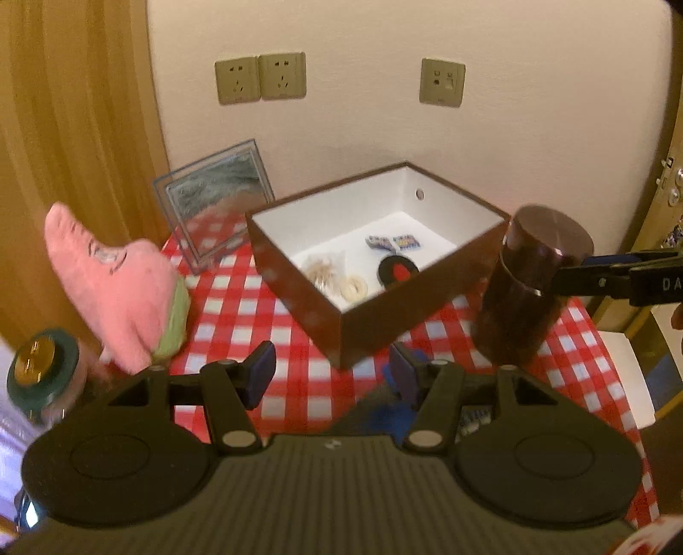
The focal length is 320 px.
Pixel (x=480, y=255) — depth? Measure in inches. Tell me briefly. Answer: About 17.2 in.
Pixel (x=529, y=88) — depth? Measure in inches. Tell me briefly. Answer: About 18.9 in.
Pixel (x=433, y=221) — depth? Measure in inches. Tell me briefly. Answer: About 23.8 in.
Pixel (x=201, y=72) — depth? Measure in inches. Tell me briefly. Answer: About 19.0 in.
